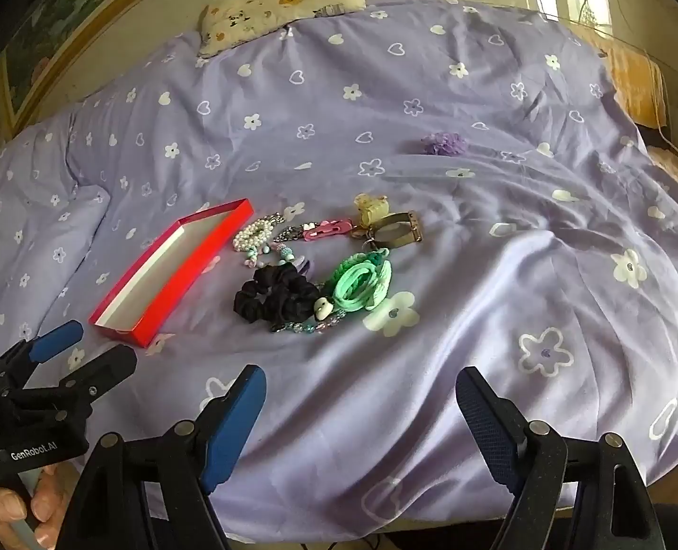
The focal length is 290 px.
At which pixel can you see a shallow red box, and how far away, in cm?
(172,297), 31.7 cm

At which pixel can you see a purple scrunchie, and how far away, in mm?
[443,143], 416 mm

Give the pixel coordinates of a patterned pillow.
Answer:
(282, 4)

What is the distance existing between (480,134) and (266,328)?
0.52m

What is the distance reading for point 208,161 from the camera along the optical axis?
2.106 feet

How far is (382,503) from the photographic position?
13.4 cm

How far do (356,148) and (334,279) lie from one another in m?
0.37

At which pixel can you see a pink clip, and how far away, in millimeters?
(326, 229), 345 millimeters

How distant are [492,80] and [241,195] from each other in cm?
58.0

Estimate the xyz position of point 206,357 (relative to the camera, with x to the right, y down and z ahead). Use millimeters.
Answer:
(-110, 66, 214)

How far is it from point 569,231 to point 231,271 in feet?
1.27

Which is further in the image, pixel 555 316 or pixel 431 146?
pixel 431 146

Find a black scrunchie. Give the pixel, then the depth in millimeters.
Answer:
(277,294), 238 millimeters

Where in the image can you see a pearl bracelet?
[252, 236]

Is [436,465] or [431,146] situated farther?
[431,146]

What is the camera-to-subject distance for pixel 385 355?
0.595 feet

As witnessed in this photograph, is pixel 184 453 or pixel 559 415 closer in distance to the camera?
pixel 184 453

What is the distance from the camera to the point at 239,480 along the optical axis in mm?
157

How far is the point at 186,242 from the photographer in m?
0.48

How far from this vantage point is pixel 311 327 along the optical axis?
224 millimetres

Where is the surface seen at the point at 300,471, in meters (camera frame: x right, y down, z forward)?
(-0.027, 0.126, 0.156)

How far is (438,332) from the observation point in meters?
0.18

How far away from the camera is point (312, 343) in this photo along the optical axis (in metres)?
0.21
